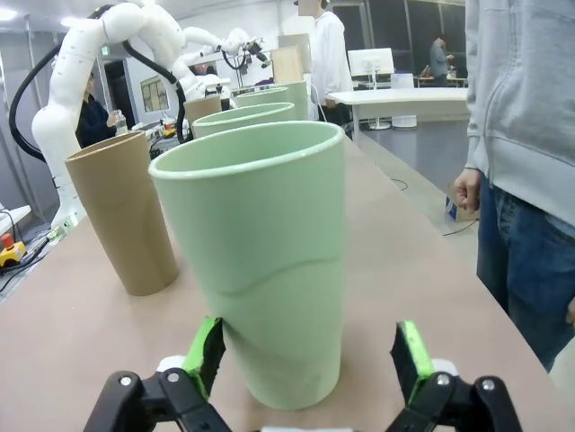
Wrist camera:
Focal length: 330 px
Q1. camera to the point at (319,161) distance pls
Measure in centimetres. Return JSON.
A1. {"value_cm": 11.3}

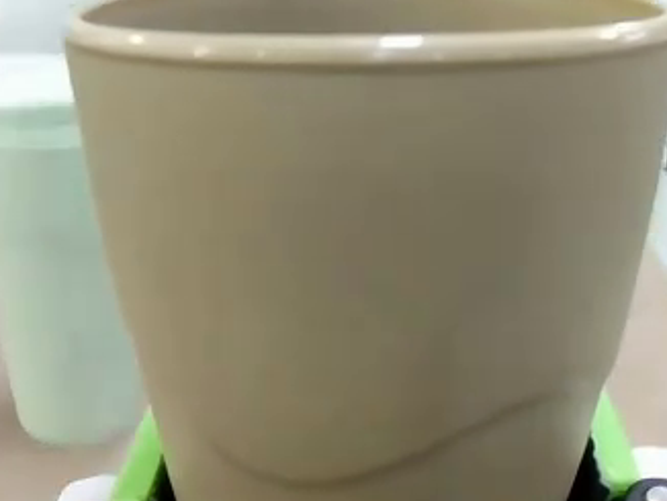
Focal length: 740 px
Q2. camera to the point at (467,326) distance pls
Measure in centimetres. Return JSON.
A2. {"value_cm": 7.0}

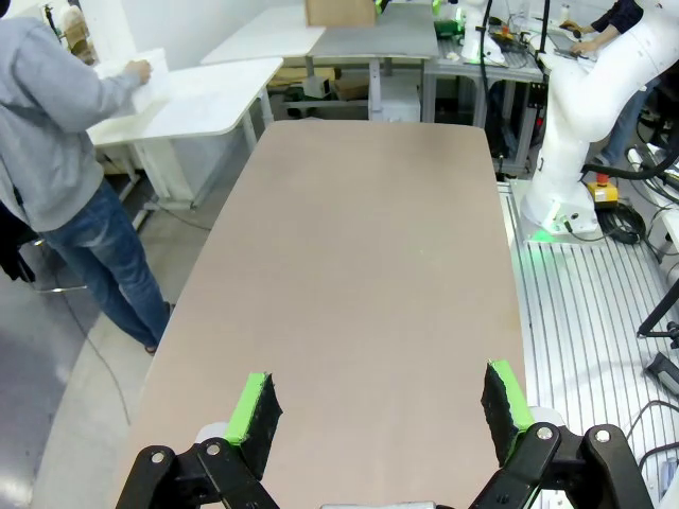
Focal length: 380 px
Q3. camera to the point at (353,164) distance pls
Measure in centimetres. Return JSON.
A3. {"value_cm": 88.3}

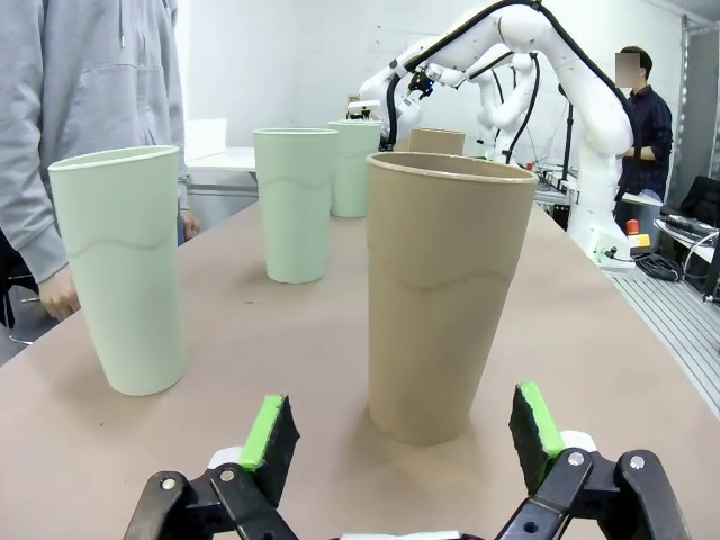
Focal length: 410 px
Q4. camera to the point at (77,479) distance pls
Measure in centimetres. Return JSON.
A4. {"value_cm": 17.2}

